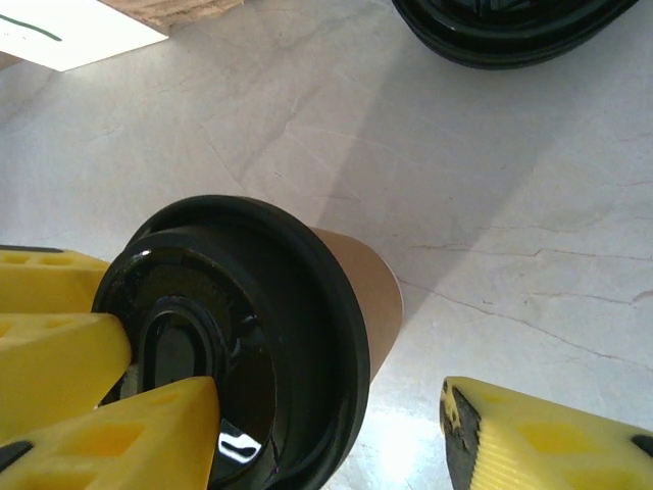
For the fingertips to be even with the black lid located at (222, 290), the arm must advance 0.010 m.
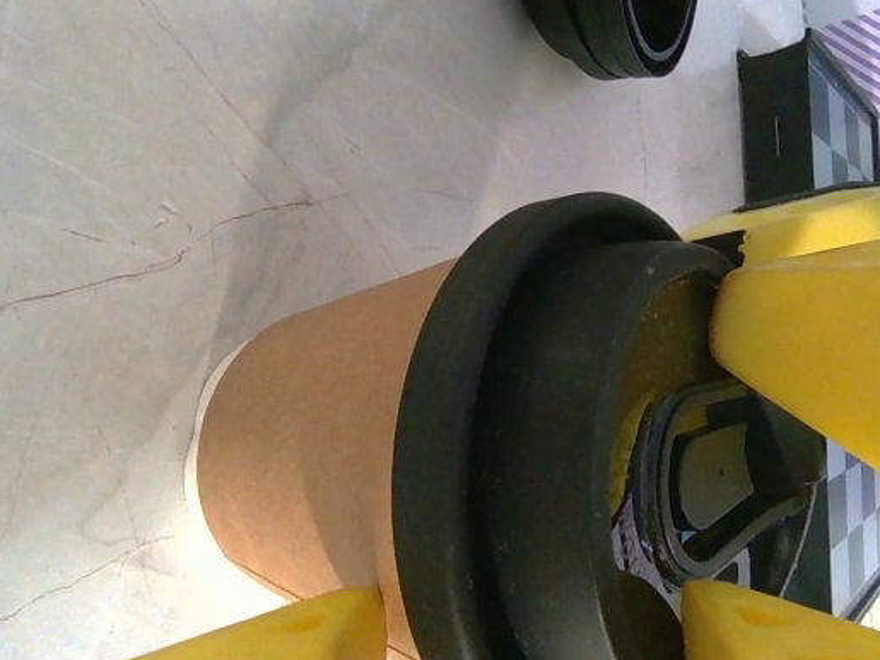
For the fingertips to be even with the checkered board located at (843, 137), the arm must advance 0.390 m.
